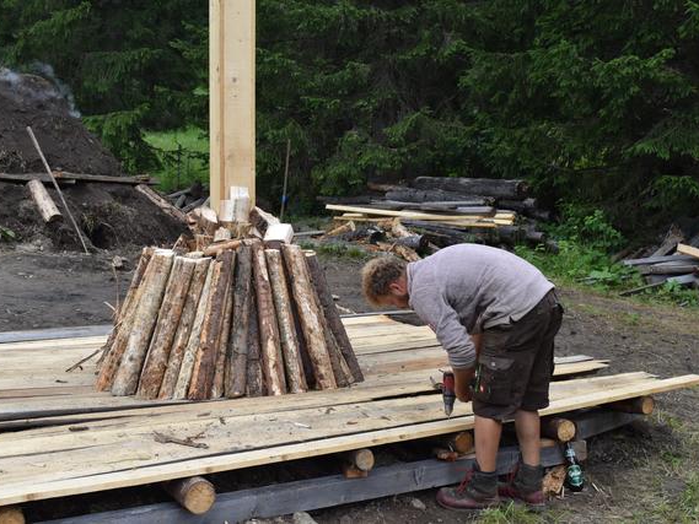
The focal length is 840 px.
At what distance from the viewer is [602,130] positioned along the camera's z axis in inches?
508

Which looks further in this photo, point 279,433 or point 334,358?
point 334,358

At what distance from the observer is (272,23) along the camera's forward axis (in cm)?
1667

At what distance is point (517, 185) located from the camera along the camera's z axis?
14294 millimetres

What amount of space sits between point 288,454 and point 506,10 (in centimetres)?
1313

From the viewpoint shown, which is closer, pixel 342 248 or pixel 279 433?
pixel 279 433

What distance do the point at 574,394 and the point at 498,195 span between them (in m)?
9.82

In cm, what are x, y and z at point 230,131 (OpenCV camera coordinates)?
(-76, -83, 534)

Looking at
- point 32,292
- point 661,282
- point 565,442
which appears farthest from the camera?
point 661,282

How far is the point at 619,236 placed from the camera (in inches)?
506

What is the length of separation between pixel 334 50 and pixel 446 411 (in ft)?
44.5

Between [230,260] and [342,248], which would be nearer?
[230,260]

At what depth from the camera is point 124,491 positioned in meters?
3.71

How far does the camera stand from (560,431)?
15.2 ft

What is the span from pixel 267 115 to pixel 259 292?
39.5 feet

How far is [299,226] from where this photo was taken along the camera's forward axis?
15.2m

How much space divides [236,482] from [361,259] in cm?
819

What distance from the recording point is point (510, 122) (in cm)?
1516

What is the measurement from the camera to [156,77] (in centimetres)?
1921

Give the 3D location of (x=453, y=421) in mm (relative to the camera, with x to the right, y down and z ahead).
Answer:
(540, 826, 4327)

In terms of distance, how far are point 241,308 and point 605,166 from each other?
10.2 metres

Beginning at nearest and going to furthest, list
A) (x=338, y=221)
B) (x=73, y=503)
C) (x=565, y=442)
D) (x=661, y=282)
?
(x=73, y=503) → (x=565, y=442) → (x=661, y=282) → (x=338, y=221)

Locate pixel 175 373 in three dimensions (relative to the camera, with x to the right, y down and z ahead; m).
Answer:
(-0.96, 0.61, 4.61)
